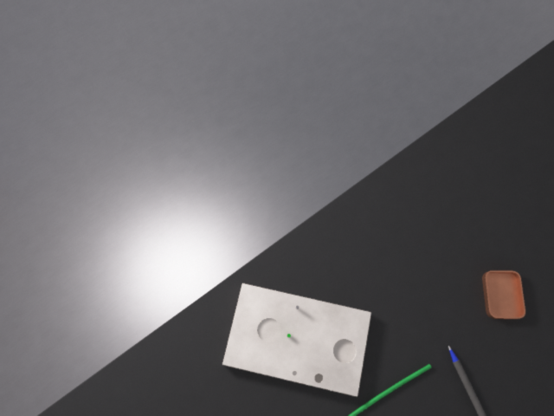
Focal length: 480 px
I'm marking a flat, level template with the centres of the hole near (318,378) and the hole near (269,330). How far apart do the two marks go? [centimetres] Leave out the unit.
10.0

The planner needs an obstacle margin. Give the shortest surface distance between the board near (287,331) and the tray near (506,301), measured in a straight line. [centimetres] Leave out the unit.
18.1

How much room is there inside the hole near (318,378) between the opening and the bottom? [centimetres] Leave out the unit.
0.9

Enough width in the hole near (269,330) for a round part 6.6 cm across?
Nope.

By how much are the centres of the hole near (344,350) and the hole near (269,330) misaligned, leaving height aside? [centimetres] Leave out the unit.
11.7

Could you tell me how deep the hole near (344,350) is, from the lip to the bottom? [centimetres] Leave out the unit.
0.6

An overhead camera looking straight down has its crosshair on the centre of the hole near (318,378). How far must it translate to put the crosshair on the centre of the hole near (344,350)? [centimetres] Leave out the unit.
5.5

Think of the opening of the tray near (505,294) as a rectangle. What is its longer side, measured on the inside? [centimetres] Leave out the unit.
6.9

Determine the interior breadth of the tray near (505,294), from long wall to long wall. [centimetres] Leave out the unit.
5.1

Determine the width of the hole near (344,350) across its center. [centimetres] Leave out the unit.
3.5

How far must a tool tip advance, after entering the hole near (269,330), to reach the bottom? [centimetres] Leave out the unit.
0.4

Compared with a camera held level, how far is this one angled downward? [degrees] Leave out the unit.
73

